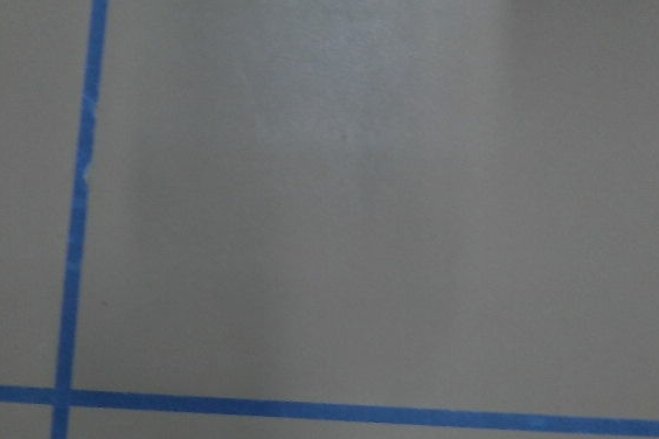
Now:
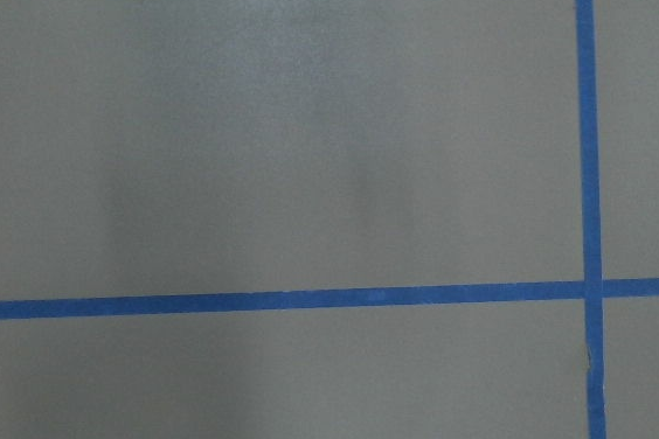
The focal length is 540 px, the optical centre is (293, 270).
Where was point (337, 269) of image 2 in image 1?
[501, 393]
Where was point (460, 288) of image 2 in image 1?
[616, 422]
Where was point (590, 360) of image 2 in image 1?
out of view
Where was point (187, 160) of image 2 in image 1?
[371, 281]
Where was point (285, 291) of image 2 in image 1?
[452, 409]
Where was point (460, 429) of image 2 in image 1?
out of view
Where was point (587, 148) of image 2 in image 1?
out of view
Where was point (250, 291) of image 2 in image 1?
[419, 406]
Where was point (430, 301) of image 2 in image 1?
[587, 431]
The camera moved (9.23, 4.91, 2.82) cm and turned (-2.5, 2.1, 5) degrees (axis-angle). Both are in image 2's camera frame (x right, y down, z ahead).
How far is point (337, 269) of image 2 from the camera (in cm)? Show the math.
Match in image 1: (501, 393)
Lens distortion: small
Without the rotation = (501, 393) rotated by (2.5, -2.1, -5) degrees = (486, 350)
Parallax in x = 486 − 337 = 149 px
Pixels from centre = 486 − 293 = 193 px
Depth = (focal length × move right − pixels from centre × move ahead) ÷ parallax = (540 × 9.23 − 193 × 2.82) ÷ 149 = (4984.2 − 544.26) ÷ 149 = 4439.94 ÷ 149 = 29.8 cm
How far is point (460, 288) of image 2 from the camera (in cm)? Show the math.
Match in image 1: (616, 422)
Lens distortion: small
Without the rotation = (616, 422) rotated by (2.5, -2.1, -5) degrees = (597, 367)
Parallax in x = 597 − 460 = 137 px
Pixels from centre = 597 − 293 = 304 px
Depth = (focal length × move right − pixels from centre × move ahead) ÷ parallax = (540 × 9.23 − 304 × 2.82) ÷ 137 = (4984.2 − 857.28) ÷ 137 = 4126.92 ÷ 137 = 30.1 cm
